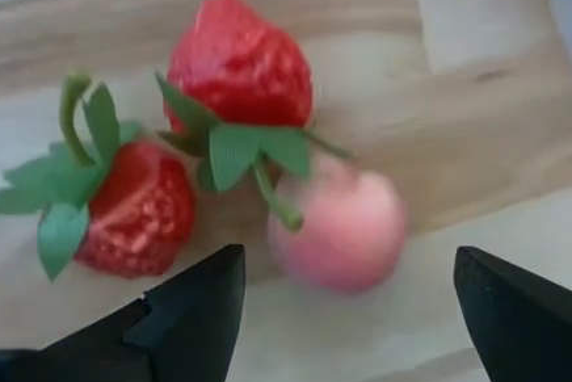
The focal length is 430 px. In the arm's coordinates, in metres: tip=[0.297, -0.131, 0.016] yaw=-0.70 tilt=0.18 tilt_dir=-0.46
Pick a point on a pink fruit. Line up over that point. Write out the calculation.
Pink fruit: pixel (340, 255)
Spot straight below the gripper: (352, 264)
Error right in the picture ≈ -0.005 m
Error up in the picture ≈ 0.006 m
Picture right, in the arm's axes = (cos(yaw), sin(yaw)) = (cos(-0.70), sin(-0.70)) = (0.765, -0.644)
Picture up, in the arm's axes = (-sin(yaw), cos(yaw)) = (0.644, 0.765)
Move = error right × picture right + error up × picture up = -0.005 × (0.765, -0.644) + 0.006 × (0.644, 0.765) = (0.000, 0.008) m
New position = tip + move = (0.297, -0.131) + (0.000, 0.008) = (0.297, -0.123) m
Distance to move = √(0.000² + 0.008²) = 0.008 m
Lined up to begin with (within 0.02 m)? 0.008 < 0.02, so yes
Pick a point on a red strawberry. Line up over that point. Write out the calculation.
Red strawberry: pixel (238, 62)
Spot straight below the gripper: (352, 264)
Error right in the picture ≈ -0.027 m
Error up in the picture ≈ 0.051 m
Picture right, in the arm's axes = (cos(yaw), sin(yaw)) = (cos(-0.70), sin(-0.70)) = (0.765, -0.644)
Picture up, in the arm's axes = (-sin(yaw), cos(yaw)) = (0.644, 0.765)
Move = error right × picture right + error up × picture up = -0.027 × (0.765, -0.644) + 0.051 × (0.644, 0.765) = (0.012, 0.056) m
New position = tip + move = (0.297, -0.131) + (0.012, 0.056) = (0.309, -0.075) m
Distance to move = √(0.012² + 0.056²) = 0.057 m
Lined up to begin with (within 0.02 m)? 0.057 ≥ 0.02, so no
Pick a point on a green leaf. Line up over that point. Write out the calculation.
Green leaf: pixel (63, 225)
Spot straight below the gripper: (352, 264)
Error right in the picture ≈ -0.061 m
Error up in the picture ≈ 0.022 m
Picture right, in the arm's axes = (cos(yaw), sin(yaw)) = (cos(-0.70), sin(-0.70)) = (0.765, -0.644)
Picture up, in the arm's axes = (-sin(yaw), cos(yaw)) = (0.644, 0.765)
Move = error right × picture right + error up × picture up = -0.061 × (0.765, -0.644) + 0.022 × (0.644, 0.765) = (-0.032, 0.056) m
New position = tip + move = (0.297, -0.131) + (-0.032, 0.056) = (0.265, -0.075) m
Distance to move = √((-0.032)² + 0.056²) = 0.064 m
Lined up to begin with (within 0.02 m)? 0.064 ≥ 0.02, so no
